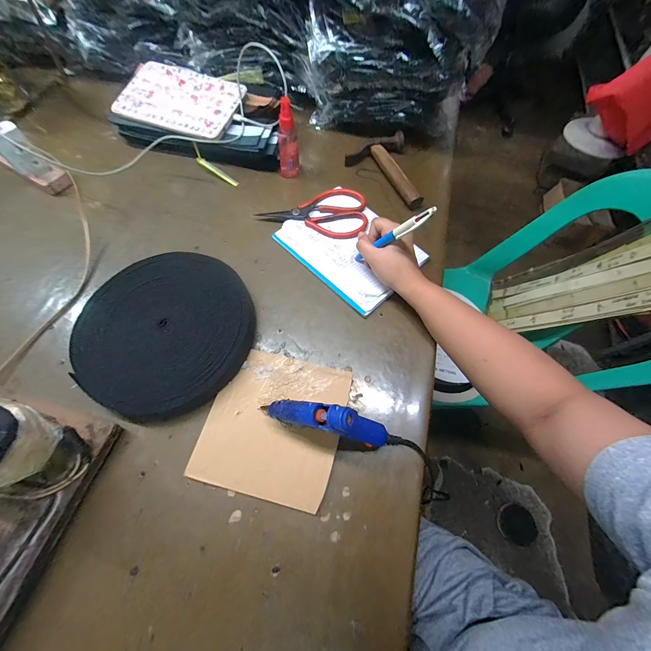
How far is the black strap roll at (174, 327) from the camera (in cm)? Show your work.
Edge pixels: (70, 337), (255, 337)
Actual size across the view ≈ 24.6 cm
Size in the image = 255 − 70 = 185 px
Focal length ≈ 280 px
Depth = focal length × actual size ÷ size in the image = 280 × 24.6 ÷ 185 = 37.2 cm
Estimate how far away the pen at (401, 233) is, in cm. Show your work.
Edge pixels: (356, 260), (436, 209)
Actual size across the view ≈ 12.5 cm
Size in the image = √((436 − 356)² + (260 − 209)²) = 95 px
Depth = focal length × actual size ÷ size in the image = 280 × 12.5 ÷ 95 = 36.8 cm
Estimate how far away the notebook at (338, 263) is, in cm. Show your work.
Edge pixels: (288, 220), (383, 301)
Actual size across the view ≈ 19.5 cm
Size in the image = √((383 − 288)² + (301 − 220)²) = 125 px
Depth = focal length × actual size ÷ size in the image = 280 × 19.5 ÷ 125 = 43.7 cm
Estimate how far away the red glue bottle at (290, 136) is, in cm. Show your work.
Edge pixels: (284, 95), (290, 178)
Actual size across the view ≈ 13.9 cm
Size in the image = √((290 − 284)² + (178 − 95)²) = 83 px
Depth = focal length × actual size ÷ size in the image = 280 × 13.9 ÷ 83 = 46.9 cm
